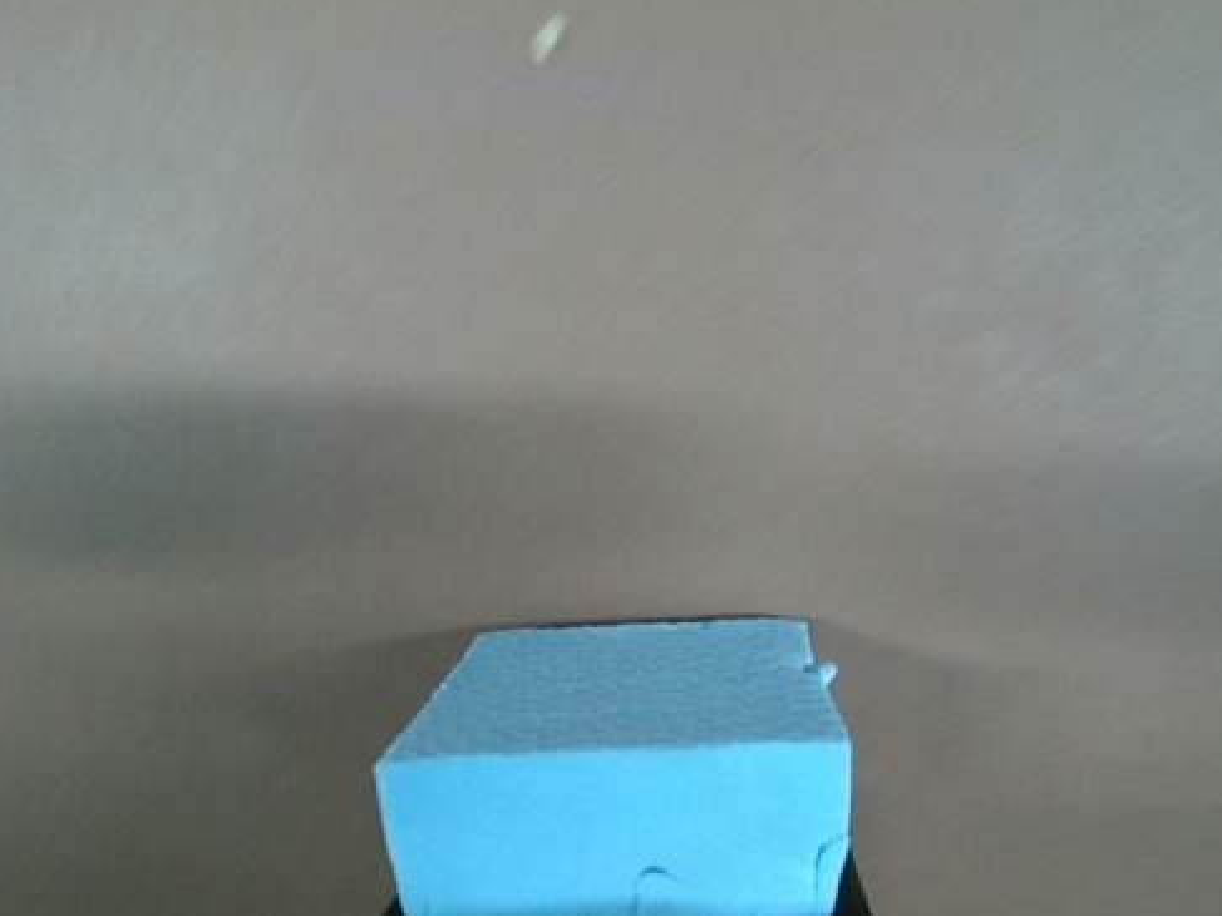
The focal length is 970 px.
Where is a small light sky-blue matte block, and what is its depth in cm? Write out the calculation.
Location: (616, 796)
Opposite edges: (396, 880), (840, 874)
Size in the image = √((840 − 396)² + (880 − 874)²) = 444 px
True size ≈ 5.8 cm
Depth = focal length × true size ÷ size in the image = 970 × 5.8 ÷ 444 = 12.7 cm
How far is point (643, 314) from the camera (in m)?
0.176
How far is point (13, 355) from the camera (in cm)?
17.8
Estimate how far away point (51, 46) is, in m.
0.168
